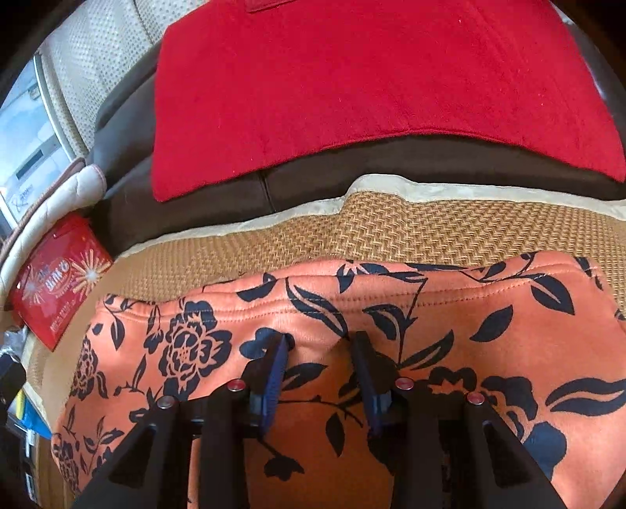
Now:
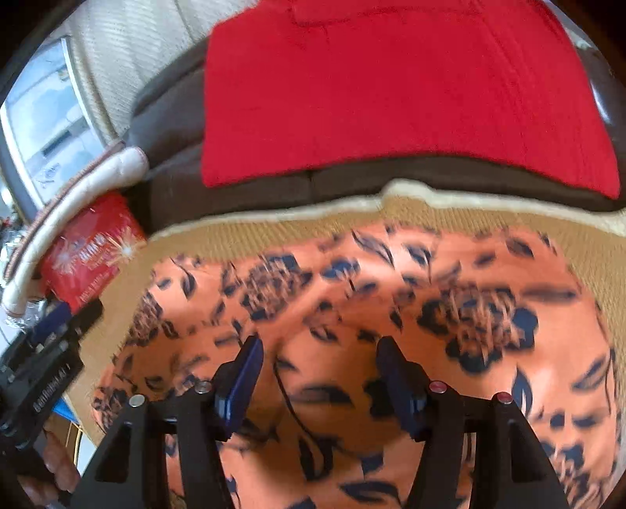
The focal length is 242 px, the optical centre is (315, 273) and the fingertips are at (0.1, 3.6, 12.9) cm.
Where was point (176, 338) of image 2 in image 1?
[105, 398]
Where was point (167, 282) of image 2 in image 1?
[99, 327]
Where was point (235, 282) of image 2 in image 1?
[157, 332]
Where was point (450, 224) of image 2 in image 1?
[433, 222]
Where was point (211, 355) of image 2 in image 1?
[126, 430]
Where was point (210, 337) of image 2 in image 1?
[128, 406]
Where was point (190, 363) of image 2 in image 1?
[113, 431]
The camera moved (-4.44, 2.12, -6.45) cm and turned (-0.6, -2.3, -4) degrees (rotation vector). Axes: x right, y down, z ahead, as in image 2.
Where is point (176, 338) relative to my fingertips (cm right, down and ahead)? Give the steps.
Same point in image 1: (105, 398)
Lens distortion: too large to triangulate
Depth ≈ 20.9 cm
Right of the camera ≈ -14.1 cm
Down from the camera ≈ 6.5 cm
Offset = (right, down, depth) − fingertips = (-14.1, 6.5, 20.9) − (0.1, 3.6, 12.9) = (-14.2, 2.9, 8.0) cm
If I closed now, would that point be between the fingertips? no
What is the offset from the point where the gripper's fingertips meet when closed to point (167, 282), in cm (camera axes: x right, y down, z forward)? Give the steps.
Same point in image 1: (99, 327)
Lens distortion: too large to triangulate
Depth ≈ 26.1 cm
Right of the camera ≈ -18.6 cm
Down from the camera ≈ 1.1 cm
Offset = (right, down, depth) − fingertips = (-18.6, 1.1, 26.1) − (0.1, 3.6, 12.9) = (-18.7, -2.5, 13.2) cm
If I closed now, would that point be between the fingertips? no
